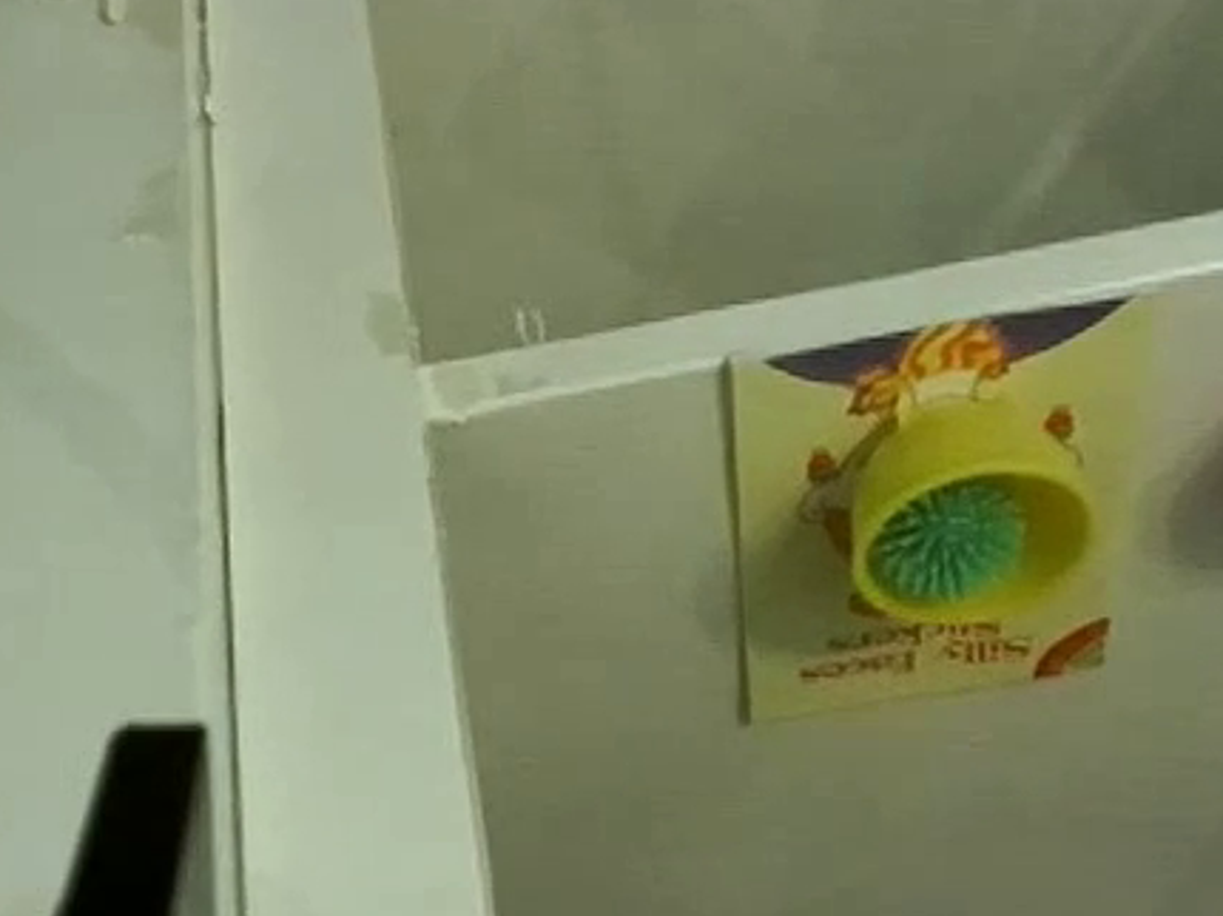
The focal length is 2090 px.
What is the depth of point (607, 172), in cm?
81.3
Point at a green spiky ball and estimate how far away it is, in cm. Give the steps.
Position in the image: (954, 539)
Opposite edges: (873, 582), (1020, 508)
Size in the image = sqrt((1020 - 873)^2 + (582 - 508)^2) = 165 px
True size ≈ 3.9 cm
Distance = focal length * true size / size in the image = 2090 * 3.9 / 165 = 49.4 cm
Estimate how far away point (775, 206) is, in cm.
83.1
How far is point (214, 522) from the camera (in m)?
0.446
